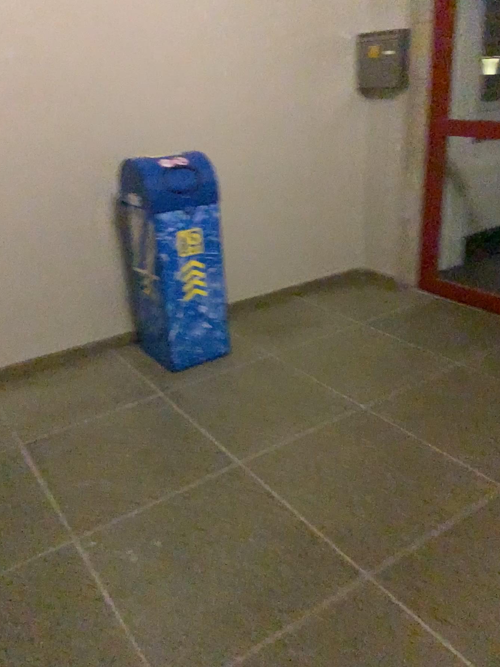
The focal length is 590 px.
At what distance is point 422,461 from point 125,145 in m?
2.18

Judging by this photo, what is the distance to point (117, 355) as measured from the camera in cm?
337

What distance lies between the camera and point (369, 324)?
3556 mm

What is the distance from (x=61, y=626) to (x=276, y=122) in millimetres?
2921

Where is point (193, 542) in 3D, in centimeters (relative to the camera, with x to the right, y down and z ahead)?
(-19, 70, 199)

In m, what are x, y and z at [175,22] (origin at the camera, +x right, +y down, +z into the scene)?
(-0.40, -1.67, 3.16)

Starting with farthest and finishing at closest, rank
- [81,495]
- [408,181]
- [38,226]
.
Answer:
[408,181], [38,226], [81,495]

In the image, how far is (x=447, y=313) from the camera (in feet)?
12.0

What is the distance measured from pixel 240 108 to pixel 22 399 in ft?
6.65

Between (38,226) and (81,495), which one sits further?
(38,226)

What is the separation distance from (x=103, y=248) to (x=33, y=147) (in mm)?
622

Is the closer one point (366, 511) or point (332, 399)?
point (366, 511)

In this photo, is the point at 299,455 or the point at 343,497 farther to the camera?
the point at 299,455

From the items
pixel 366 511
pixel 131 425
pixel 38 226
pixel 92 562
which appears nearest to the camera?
pixel 92 562

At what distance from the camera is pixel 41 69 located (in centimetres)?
285

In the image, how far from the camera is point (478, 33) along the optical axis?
3.51 meters

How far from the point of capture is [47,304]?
3215 millimetres

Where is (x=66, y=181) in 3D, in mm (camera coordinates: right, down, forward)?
(-946, -785, 3067)

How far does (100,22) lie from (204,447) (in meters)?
2.15

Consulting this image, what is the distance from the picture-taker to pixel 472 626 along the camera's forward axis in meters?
1.62

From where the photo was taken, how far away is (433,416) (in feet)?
8.50

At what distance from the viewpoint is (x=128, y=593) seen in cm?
182

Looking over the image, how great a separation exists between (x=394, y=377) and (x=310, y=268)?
4.36 ft
